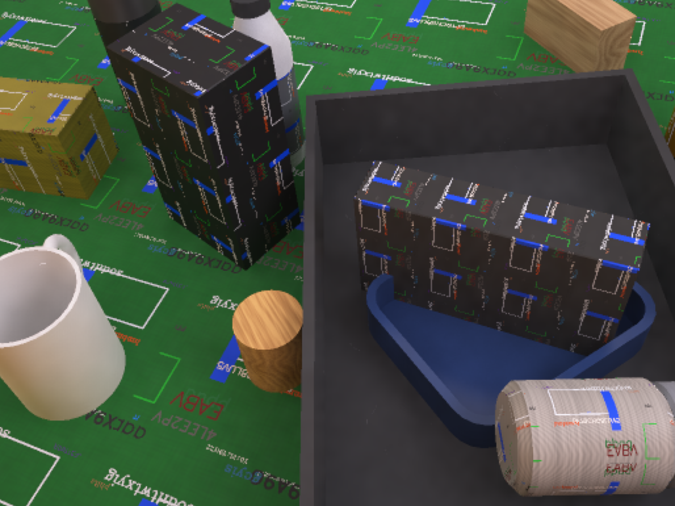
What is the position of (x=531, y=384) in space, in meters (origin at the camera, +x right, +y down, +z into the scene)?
(0.107, 0.073, 0.408)

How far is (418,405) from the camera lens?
0.492m

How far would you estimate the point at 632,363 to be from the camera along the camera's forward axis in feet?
1.644

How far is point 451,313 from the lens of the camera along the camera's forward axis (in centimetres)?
52.9

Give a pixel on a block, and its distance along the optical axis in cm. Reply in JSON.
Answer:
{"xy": [578, 23], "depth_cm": 67.5}

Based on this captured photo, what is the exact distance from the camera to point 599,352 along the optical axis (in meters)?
0.472

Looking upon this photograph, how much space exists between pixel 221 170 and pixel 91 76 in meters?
0.355

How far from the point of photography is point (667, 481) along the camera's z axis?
392 millimetres

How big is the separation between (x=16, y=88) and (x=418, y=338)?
41.7 cm

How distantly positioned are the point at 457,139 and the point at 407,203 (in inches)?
7.19

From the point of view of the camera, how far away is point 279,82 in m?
0.582

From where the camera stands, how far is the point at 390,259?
51.0cm

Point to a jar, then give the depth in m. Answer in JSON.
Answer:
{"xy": [599, 437], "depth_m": 0.385}

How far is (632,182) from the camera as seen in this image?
0.582 meters

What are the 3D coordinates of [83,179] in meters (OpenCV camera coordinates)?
(-0.226, -0.065, 0.636)

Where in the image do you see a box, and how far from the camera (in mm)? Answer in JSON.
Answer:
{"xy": [498, 256], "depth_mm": 463}

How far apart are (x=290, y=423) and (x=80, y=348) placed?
0.486 feet
